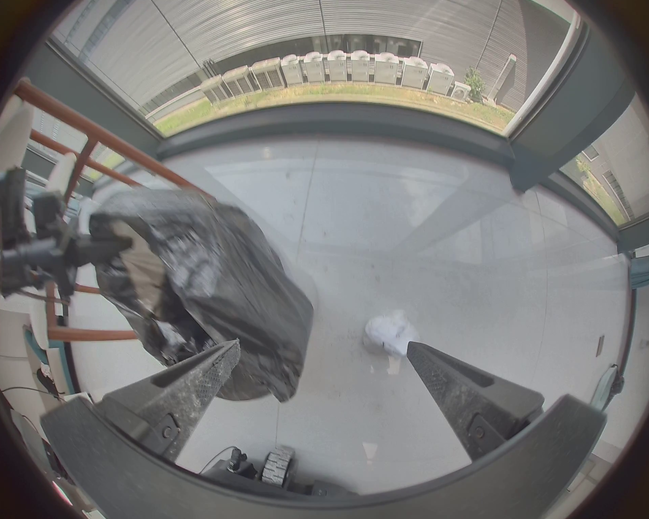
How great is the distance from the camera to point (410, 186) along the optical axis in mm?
425

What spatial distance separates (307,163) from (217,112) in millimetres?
431

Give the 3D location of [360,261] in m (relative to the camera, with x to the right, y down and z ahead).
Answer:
(0.086, 0.004, 0.414)

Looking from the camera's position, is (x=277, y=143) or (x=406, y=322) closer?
(x=406, y=322)

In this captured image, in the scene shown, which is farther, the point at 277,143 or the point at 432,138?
the point at 277,143

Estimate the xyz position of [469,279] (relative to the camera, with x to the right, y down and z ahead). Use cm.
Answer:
(36.8, 5.1, 37.0)

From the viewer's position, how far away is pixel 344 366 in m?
0.38

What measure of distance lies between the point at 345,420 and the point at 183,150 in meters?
1.11

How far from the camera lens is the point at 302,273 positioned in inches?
16.84

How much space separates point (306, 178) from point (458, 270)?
1.543ft

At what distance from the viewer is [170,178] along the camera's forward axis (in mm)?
327

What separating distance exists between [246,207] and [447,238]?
555 millimetres

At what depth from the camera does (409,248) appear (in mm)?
403

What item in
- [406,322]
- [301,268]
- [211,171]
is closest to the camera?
[406,322]

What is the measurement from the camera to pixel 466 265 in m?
0.38

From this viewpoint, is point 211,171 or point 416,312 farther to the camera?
point 211,171

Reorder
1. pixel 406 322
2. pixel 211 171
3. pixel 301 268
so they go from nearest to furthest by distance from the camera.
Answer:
pixel 406 322 < pixel 301 268 < pixel 211 171

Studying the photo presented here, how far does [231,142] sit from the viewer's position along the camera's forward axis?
0.53 m

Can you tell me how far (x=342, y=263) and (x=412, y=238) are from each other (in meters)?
0.18

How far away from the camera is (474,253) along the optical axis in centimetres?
37.7

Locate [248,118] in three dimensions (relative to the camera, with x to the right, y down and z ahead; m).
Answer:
(-0.255, -0.479, 0.472)

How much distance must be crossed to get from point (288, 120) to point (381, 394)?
0.80 metres

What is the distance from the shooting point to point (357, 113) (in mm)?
419
